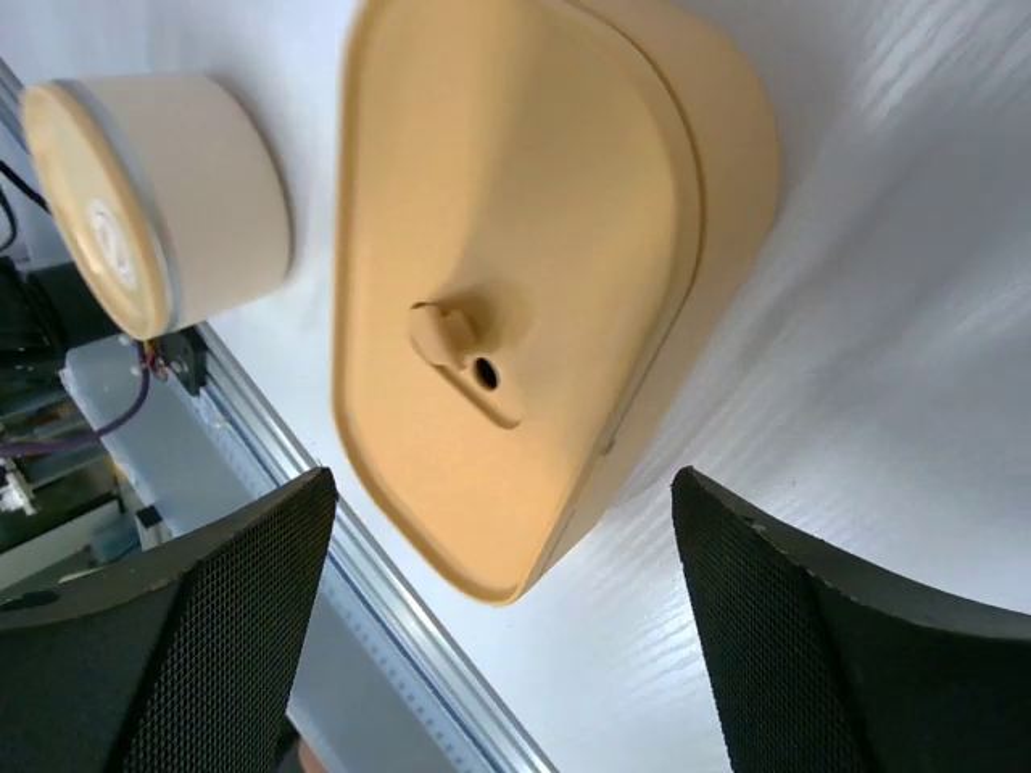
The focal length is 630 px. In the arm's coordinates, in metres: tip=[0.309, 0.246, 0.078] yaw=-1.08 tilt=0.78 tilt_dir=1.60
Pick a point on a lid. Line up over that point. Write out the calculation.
Lid: at (91, 192)
Where the gripper would land: (553, 438)
Offset right in the picture ≈ -0.246 m
Offset up in the picture ≈ 0.023 m
Picture right, in the arm's axes = (cos(yaw), sin(yaw)) = (cos(-1.08), sin(-1.08)) = (0.471, -0.882)
Picture up, in the arm's axes = (-sin(yaw), cos(yaw)) = (0.882, 0.471)
Move = offset right × picture right + offset up × picture up = -0.246 × (0.471, -0.882) + 0.023 × (0.882, 0.471) = (-0.096, 0.228) m
New position = tip + move = (0.309, 0.246) + (-0.096, 0.228) = (0.213, 0.474) m
Length of the move = √((-0.096)² + 0.228²) = 0.247 m
Lined up already (within 0.02 m)? 0.247 ≥ 0.02, so no
